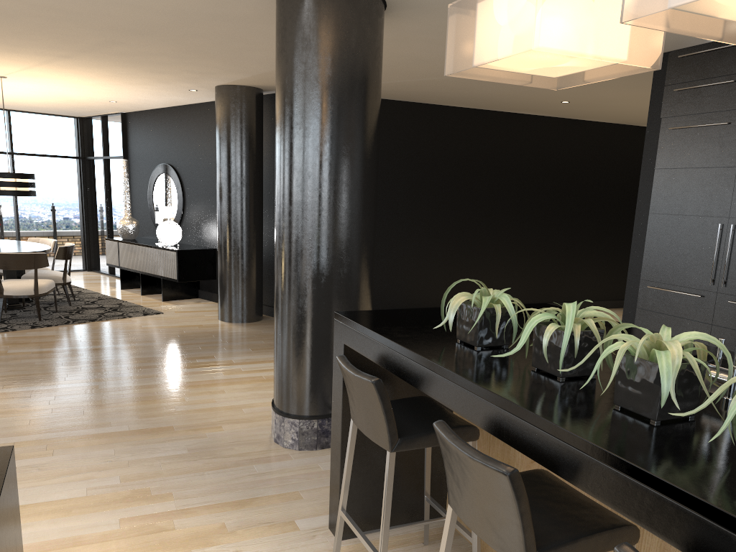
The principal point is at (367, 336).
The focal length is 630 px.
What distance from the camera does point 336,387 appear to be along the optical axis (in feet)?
9.44

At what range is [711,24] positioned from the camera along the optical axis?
5.78 feet

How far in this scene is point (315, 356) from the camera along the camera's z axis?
3.88 m

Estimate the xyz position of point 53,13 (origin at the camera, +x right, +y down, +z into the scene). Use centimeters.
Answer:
(-219, -226, 443)

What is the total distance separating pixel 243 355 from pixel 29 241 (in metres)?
4.59

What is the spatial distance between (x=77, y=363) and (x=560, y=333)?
16.5 feet

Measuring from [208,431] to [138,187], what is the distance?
23.8ft

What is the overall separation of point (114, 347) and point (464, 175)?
4.87 metres

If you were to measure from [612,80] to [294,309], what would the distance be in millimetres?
4208

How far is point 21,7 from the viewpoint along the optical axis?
14.1 feet

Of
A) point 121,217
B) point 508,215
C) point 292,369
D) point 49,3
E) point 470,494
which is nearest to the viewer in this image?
point 470,494

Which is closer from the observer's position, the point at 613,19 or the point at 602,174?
the point at 613,19

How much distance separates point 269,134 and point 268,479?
539 centimetres

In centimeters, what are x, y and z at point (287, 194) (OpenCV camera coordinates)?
(-47, -83, 369)

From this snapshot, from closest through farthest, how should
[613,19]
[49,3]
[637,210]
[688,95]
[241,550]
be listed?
1. [613,19]
2. [241,550]
3. [49,3]
4. [688,95]
5. [637,210]

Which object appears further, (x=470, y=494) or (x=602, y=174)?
(x=602, y=174)

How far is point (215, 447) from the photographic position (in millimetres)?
3989

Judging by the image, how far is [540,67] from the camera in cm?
236

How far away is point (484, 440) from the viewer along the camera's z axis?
283 cm

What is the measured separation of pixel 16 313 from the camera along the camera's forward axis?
7689 mm

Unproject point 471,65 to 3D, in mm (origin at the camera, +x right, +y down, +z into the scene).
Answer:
(372, -972, 2275)

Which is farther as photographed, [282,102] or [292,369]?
[292,369]

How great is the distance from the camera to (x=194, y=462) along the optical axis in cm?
376
